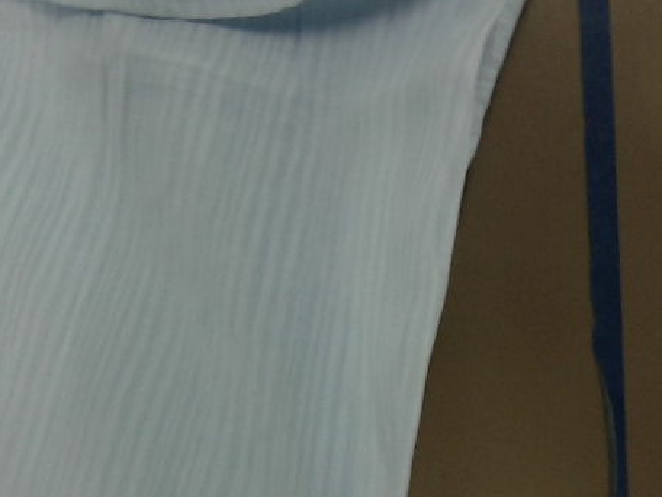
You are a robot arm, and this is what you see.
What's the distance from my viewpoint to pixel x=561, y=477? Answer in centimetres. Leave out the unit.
22.7

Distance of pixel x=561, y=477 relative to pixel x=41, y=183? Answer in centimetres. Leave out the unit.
21.2

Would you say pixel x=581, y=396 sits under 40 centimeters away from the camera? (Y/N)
Y

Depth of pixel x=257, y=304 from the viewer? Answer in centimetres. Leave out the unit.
23.7

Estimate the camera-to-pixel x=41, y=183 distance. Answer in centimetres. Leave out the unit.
24.6

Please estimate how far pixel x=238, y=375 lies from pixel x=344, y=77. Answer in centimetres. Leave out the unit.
11.1

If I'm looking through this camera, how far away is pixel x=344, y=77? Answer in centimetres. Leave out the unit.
23.5

